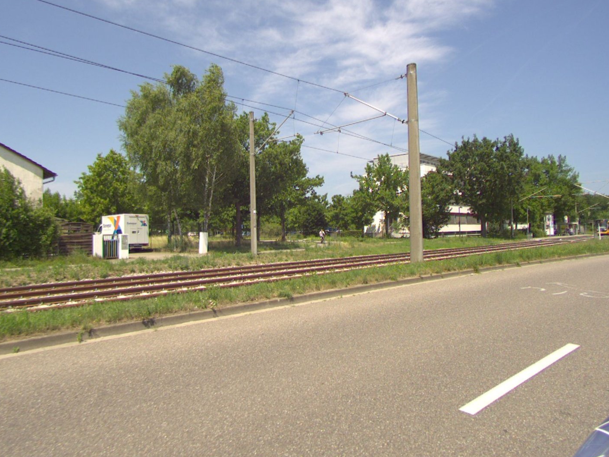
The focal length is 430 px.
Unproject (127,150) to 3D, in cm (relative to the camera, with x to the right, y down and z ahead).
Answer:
(-1258, -530, 2934)

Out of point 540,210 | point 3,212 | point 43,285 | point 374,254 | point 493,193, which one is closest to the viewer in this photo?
point 43,285

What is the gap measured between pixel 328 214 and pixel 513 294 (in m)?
69.0

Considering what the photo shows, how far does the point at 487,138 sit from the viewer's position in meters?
59.5

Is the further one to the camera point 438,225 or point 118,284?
point 438,225

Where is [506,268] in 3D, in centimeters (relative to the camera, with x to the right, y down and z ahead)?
(613, 118, 1379)

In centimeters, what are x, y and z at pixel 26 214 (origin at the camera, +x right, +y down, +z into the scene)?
(-1284, -60, 1873)

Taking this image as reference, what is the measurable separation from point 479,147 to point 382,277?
5351cm

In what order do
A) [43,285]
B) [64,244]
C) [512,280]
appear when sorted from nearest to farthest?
[512,280] < [43,285] < [64,244]

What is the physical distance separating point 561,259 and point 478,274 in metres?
7.51

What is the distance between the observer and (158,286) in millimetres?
11892

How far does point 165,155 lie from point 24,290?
17324 mm

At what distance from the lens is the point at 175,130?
25360 mm

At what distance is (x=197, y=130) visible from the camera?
25667 mm

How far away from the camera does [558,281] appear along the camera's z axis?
1128cm

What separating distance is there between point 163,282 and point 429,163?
62.7 meters

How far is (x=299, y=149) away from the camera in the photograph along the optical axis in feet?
111

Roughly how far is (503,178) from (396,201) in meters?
16.7

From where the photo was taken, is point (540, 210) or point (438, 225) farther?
point (540, 210)

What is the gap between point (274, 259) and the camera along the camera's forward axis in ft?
70.2

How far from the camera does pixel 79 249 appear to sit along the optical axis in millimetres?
21492

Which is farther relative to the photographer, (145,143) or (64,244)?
(145,143)

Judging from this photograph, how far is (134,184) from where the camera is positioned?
105 feet
